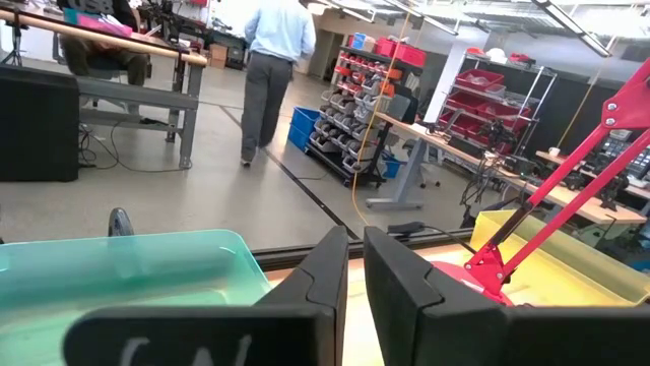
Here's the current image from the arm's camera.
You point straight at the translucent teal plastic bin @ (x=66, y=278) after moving 223 mm to the left and 105 mm down.
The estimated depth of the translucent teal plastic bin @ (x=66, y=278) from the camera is 264 mm.
